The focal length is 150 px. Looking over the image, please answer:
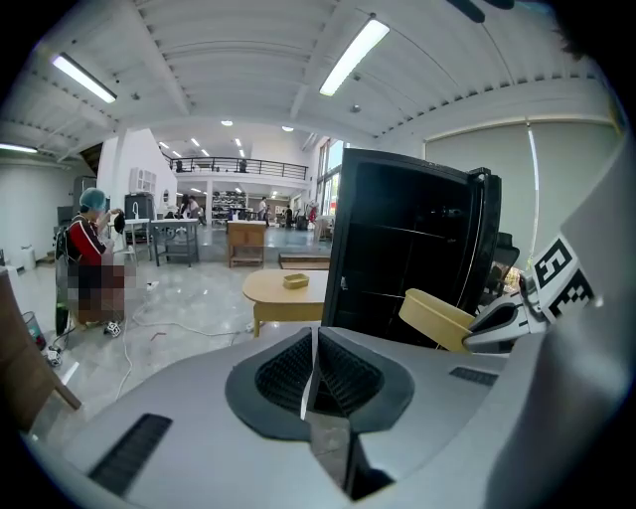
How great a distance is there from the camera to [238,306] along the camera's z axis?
1309 millimetres

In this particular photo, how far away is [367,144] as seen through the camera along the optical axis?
2.68 m

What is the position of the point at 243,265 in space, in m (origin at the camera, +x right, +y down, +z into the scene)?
(-1.232, 0.188, 2.374)

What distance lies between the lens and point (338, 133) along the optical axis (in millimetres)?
2451

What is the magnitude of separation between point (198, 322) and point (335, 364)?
56.04 inches

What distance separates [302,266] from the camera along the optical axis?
247.7cm

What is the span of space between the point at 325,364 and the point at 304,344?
0.02 metres

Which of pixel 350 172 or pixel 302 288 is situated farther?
pixel 302 288

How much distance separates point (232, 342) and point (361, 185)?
119.2 cm

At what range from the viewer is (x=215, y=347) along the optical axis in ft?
2.65

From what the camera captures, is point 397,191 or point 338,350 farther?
point 397,191

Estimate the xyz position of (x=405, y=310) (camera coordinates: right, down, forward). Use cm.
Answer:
(16.6, 10.5, 24.8)

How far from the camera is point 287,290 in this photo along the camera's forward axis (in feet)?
2.78

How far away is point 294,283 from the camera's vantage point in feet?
2.90

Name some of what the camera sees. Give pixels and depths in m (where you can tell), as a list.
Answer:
- container (437, 319): 0.189 m
- person (87, 259)

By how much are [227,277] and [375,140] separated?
12.579 feet

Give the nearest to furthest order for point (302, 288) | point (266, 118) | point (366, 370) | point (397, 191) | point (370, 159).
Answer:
point (366, 370), point (370, 159), point (397, 191), point (302, 288), point (266, 118)

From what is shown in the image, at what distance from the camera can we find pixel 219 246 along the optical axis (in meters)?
2.36
